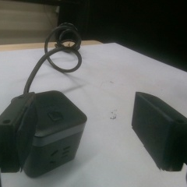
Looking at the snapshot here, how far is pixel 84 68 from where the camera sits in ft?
1.348

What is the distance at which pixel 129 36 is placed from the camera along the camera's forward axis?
88.3 cm

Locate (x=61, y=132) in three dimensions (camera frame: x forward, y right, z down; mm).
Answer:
(140, -27, 33)

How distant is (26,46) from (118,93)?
318mm

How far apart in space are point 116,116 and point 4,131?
0.232 meters

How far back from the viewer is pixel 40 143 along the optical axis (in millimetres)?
130

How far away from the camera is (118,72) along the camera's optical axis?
44.8 centimetres

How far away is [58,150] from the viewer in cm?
15.1

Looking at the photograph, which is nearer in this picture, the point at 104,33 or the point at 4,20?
the point at 104,33

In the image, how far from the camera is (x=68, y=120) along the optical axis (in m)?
0.148

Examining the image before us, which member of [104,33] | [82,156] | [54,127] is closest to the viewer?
[54,127]

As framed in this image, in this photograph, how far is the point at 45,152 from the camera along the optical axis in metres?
0.140

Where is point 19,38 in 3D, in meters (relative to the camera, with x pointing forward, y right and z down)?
(1.475, -0.687, -0.511)

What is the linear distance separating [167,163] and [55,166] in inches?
4.67

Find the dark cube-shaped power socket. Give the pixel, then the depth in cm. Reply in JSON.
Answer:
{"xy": [57, 130], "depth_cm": 13.7}

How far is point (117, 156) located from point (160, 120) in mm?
142

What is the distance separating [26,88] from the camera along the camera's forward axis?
219mm

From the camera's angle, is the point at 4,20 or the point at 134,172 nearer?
the point at 134,172
